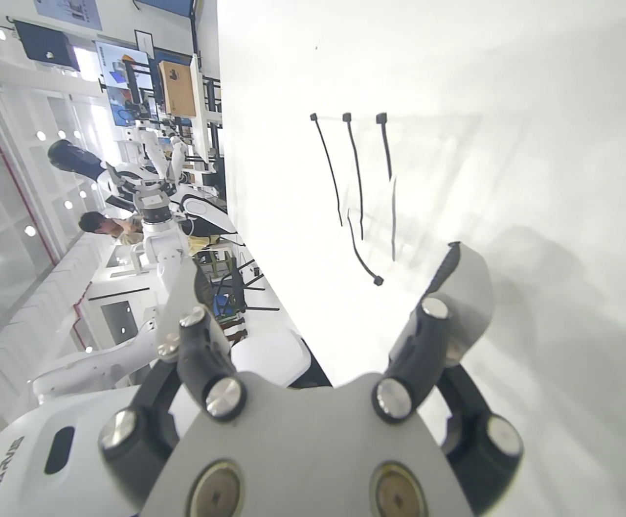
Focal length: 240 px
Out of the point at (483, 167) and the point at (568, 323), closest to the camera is the point at (568, 323).
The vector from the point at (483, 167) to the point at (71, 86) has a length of 639 cm.
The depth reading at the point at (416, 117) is 14 cm.
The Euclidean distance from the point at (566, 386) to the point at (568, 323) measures 3 cm.
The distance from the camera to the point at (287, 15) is 26 cm.
